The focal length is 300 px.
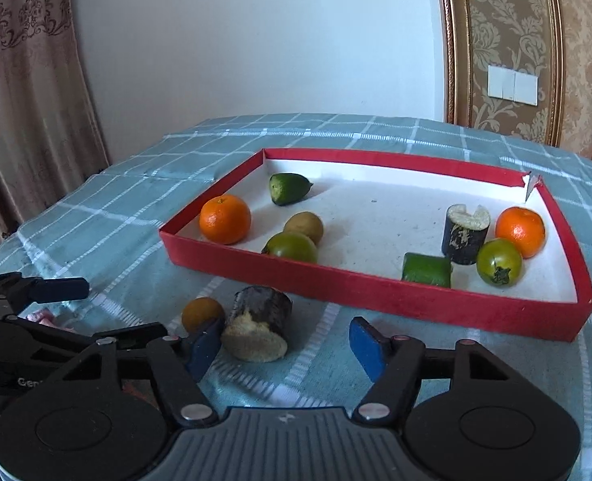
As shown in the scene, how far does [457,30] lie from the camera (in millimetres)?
549

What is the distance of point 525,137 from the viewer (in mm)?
659

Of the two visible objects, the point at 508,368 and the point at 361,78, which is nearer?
the point at 508,368

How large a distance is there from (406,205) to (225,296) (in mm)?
183

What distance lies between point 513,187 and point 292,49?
0.739 m

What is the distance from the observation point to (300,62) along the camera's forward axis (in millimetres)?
771

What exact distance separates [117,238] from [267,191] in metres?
0.174

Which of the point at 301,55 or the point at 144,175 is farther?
the point at 301,55

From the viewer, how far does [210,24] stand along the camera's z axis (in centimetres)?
73.2

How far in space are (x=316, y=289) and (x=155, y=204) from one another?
259 mm

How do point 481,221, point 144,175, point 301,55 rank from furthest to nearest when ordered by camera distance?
point 301,55 → point 144,175 → point 481,221

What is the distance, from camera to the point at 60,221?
1.179ft

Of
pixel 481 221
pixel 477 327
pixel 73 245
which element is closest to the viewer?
pixel 477 327

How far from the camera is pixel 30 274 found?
25.4 centimetres

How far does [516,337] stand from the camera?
5.58 inches

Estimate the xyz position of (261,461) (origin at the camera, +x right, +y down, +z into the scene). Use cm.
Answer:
(-0.6, 3.8, 4.1)

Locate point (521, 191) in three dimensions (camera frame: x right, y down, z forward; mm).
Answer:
(239, -54, 252)

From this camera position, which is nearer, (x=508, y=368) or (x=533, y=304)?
(x=508, y=368)

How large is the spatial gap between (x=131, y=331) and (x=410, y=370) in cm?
14.4

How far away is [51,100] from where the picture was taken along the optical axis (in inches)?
28.71

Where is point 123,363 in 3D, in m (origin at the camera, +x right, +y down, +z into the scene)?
(-0.051, 0.036, 0.073)

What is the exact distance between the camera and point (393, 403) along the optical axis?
58mm

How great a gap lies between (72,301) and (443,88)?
2.886 ft
